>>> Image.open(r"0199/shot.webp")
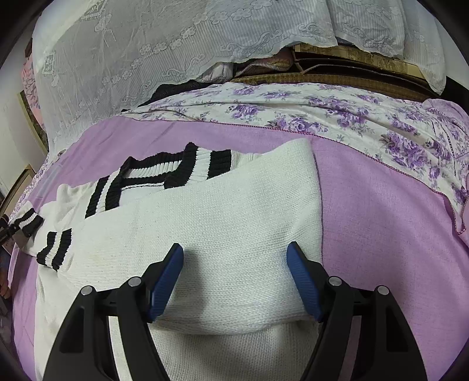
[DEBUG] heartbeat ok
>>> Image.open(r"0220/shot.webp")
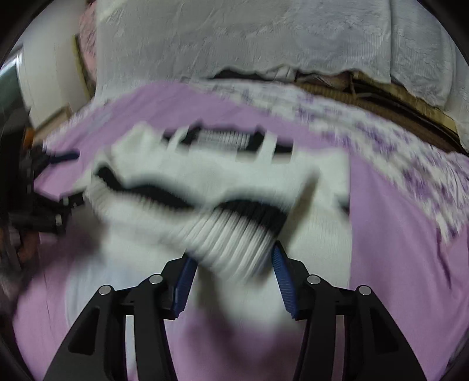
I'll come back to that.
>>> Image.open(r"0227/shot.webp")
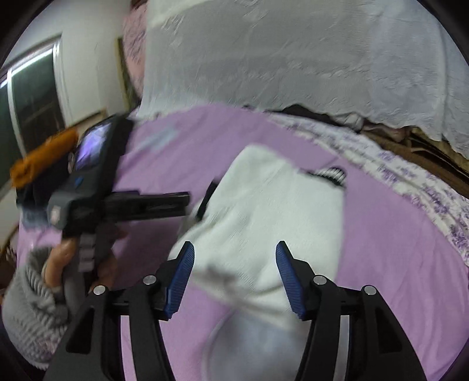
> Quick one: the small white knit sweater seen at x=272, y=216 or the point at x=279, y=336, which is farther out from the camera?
The small white knit sweater seen at x=272, y=216.
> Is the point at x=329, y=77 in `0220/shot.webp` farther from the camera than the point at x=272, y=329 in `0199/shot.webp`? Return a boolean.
True
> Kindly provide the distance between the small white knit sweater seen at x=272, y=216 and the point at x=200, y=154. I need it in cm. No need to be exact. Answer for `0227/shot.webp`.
Roughly 27 centimetres.
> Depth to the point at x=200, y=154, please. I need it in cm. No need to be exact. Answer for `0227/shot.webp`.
Roughly 40 centimetres.
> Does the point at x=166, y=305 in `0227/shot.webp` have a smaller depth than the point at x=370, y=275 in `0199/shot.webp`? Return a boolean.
True
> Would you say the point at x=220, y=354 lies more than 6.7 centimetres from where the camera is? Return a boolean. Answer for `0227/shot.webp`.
True
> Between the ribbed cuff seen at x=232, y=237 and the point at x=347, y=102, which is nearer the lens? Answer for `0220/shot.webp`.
The ribbed cuff seen at x=232, y=237.
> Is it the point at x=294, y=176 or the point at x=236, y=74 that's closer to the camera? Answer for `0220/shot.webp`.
The point at x=294, y=176.
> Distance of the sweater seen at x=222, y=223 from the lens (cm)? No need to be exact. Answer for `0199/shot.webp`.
Roughly 14 centimetres.
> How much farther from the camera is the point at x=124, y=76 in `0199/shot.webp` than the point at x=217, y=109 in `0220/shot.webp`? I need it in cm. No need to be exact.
10 centimetres.
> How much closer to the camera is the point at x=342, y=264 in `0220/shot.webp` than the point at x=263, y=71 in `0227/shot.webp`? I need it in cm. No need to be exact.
45 centimetres.
